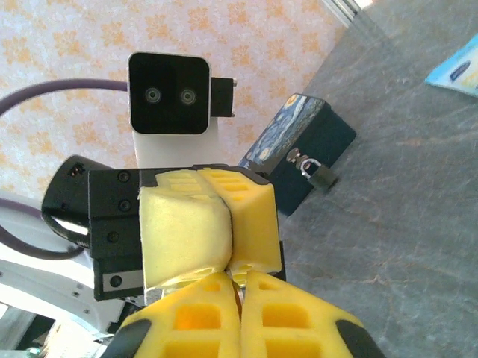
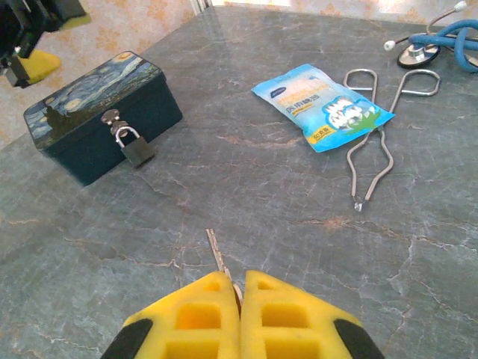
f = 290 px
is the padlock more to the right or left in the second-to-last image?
right
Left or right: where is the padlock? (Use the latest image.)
left
